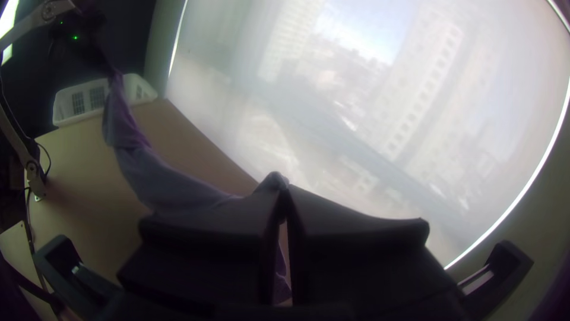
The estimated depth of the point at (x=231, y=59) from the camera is 0.856 m.
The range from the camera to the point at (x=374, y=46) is 0.547 m.
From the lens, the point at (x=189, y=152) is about 0.644 m away.
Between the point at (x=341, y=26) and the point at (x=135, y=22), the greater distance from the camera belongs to the point at (x=135, y=22).
